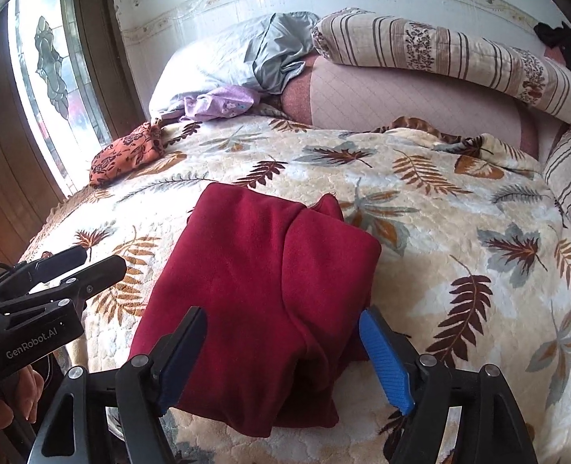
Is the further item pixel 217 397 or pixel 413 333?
pixel 413 333

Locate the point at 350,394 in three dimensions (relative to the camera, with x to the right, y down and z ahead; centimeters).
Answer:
(5.5, 13.4, 16.5)

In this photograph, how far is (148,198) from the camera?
1.405ft

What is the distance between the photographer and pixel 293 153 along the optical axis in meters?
0.496

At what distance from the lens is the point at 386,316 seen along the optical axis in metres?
0.220

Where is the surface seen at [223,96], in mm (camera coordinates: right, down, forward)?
(-171, -388, 602)

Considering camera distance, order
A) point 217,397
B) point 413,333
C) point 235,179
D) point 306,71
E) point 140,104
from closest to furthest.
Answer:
point 217,397 → point 413,333 → point 235,179 → point 306,71 → point 140,104

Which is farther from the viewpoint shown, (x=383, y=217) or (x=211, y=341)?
(x=383, y=217)

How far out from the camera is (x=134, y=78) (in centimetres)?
88.4

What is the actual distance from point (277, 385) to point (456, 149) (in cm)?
59.7

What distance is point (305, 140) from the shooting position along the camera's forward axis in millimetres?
538

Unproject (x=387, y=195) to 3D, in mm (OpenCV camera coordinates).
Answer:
(162, -59, 362)

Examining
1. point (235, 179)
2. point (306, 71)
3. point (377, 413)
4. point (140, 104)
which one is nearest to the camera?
point (377, 413)

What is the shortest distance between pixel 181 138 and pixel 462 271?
73.7 cm

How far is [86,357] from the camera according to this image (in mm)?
195

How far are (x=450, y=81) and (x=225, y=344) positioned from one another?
727 mm

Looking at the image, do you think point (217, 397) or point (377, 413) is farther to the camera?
point (377, 413)

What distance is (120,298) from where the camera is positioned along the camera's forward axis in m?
0.253

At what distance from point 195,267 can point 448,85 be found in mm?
694

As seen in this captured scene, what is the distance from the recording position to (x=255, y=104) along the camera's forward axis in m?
0.620

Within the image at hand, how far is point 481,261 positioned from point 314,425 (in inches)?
11.25

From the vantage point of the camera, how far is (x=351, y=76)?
0.536m

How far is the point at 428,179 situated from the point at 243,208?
340mm
